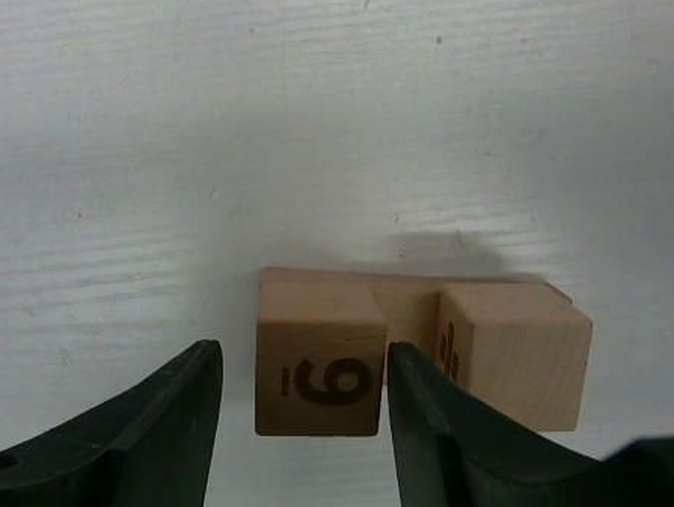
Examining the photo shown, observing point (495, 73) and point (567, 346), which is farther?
point (495, 73)

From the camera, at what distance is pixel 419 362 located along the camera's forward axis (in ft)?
0.40

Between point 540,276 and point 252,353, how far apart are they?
9.2cm

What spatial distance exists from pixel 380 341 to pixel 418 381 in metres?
0.02

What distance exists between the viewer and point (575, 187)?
0.18 m

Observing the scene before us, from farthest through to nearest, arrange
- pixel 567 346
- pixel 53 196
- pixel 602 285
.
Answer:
1. pixel 602 285
2. pixel 53 196
3. pixel 567 346

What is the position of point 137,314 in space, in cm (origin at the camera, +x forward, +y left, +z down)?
(17.2, 5.9, 1.8)

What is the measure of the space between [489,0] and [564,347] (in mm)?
93

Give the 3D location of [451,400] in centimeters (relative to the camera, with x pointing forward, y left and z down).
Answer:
(10.0, -2.0, 2.5)

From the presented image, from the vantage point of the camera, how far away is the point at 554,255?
180 mm

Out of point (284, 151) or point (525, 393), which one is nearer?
point (525, 393)

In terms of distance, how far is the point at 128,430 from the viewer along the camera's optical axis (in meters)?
0.09

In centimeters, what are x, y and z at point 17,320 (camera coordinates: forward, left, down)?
(16.8, 9.3, 2.0)

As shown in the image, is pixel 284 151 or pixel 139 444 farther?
pixel 284 151

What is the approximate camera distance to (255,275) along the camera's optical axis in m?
0.17

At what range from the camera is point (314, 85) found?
0.16 metres

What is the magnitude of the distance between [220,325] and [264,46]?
8.0cm

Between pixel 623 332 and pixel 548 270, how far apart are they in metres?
0.04

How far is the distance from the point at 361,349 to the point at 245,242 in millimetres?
54

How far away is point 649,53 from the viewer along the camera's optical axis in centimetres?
16.8

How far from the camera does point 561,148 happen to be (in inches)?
6.78

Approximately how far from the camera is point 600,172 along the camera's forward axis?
0.17m

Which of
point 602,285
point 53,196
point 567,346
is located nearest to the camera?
point 567,346
